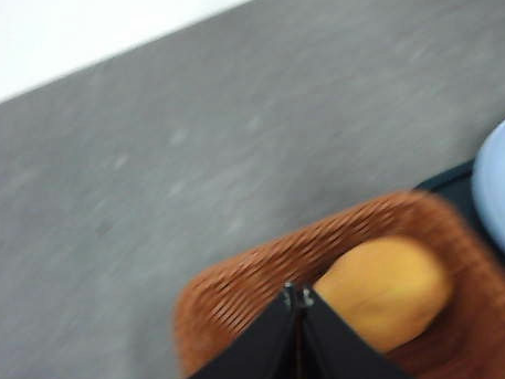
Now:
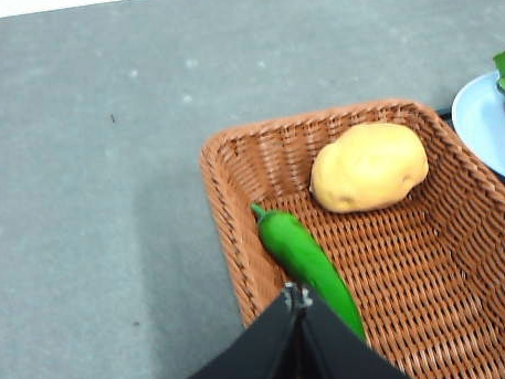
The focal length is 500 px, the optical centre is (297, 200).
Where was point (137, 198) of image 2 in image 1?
[131, 339]
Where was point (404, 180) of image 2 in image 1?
[413, 316]
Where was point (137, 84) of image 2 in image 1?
[124, 176]
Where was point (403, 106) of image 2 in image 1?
[405, 204]
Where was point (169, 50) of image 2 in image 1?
[155, 122]
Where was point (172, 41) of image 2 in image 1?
[158, 109]
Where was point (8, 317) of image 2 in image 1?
out of view
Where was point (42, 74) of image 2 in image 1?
[31, 179]
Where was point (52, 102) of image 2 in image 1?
[42, 216]
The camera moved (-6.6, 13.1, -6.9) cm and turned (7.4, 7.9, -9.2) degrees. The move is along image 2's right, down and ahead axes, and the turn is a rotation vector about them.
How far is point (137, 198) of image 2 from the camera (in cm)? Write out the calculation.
Same point in image 1: (131, 339)
Lens distortion: small
Without the rotation = (131, 339) rotated by (-7.4, -7.9, 9.2) degrees = (12, 385)
Parallax in y = 385 - 198 = 187 px
Pixels from centre = 385 - 200 = 185 px
Depth = (focal length * move down - pixels from centre * move ahead) / parallax = (500 * 13.1 - 185 * (-6.9)) / 187 = (6550 - (-1276.5)) / 187 = 7826.5 / 187 = 41.9 cm
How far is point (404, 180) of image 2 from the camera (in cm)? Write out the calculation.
Same point in image 1: (413, 316)
Lens distortion: small
Without the rotation = (413, 316) rotated by (-7.4, -7.9, 9.2) degrees = (320, 395)
Parallax in y = 395 - 180 = 215 px
Pixels from centre = 395 - 200 = 195 px
Depth = (focal length * move down - pixels from centre * move ahead) / parallax = (500 * 13.1 - 195 * (-6.9)) / 215 = (6550 - (-1345.5)) / 215 = 7895.5 / 215 = 36.7 cm
